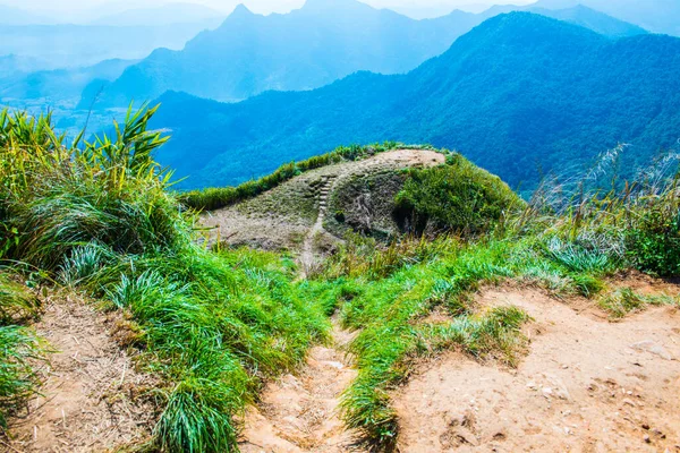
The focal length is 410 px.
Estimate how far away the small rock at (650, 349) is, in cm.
290.6
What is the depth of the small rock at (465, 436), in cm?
225.0
